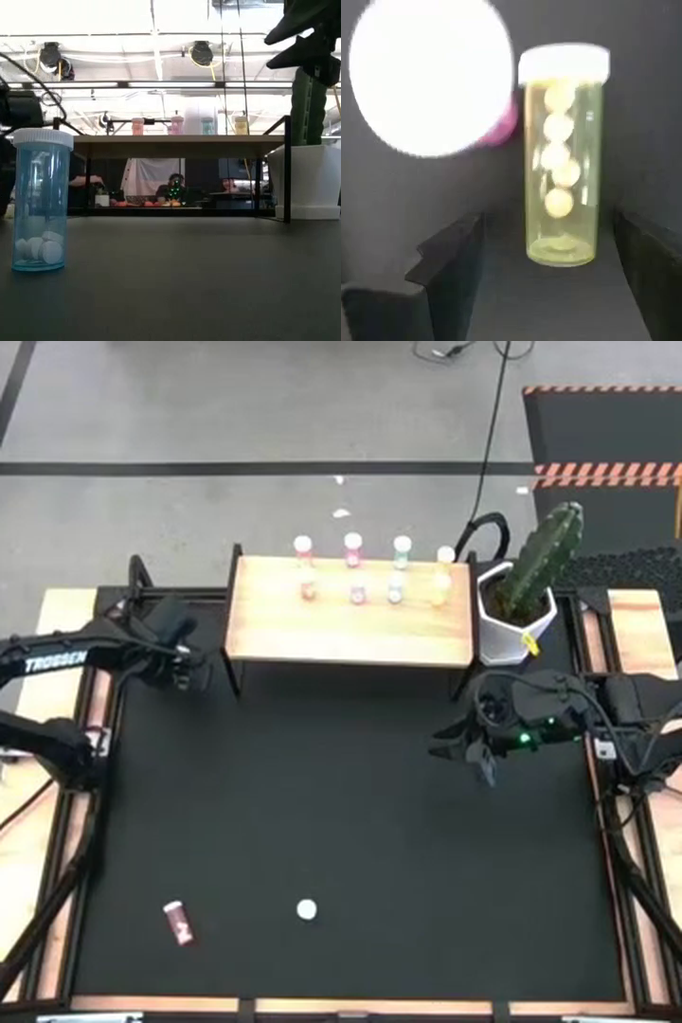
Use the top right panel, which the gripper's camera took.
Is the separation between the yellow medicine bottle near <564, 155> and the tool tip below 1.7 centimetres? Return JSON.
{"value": false}
